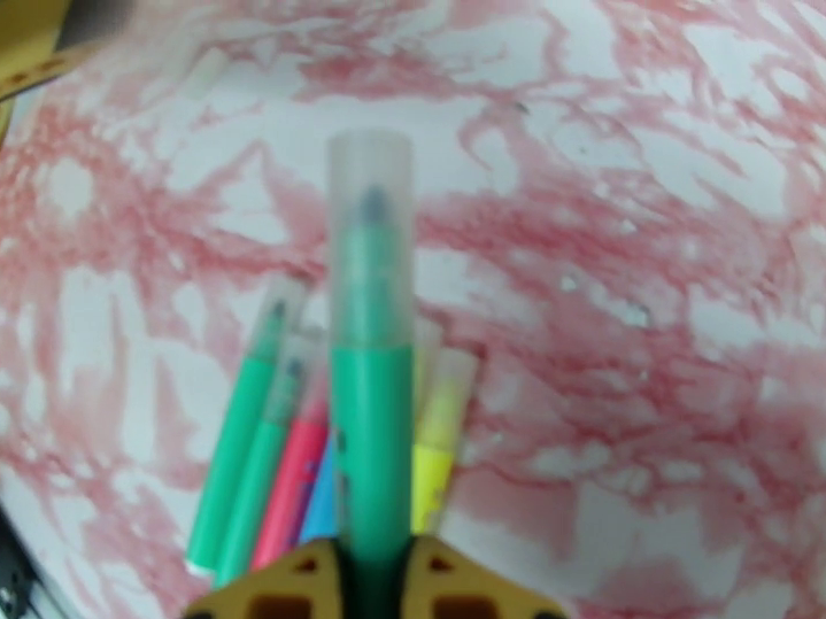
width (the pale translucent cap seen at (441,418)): 1.4 cm
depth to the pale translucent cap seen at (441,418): 16.5 cm
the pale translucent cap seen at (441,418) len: 3.6 cm
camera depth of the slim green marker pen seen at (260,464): 17.8 cm
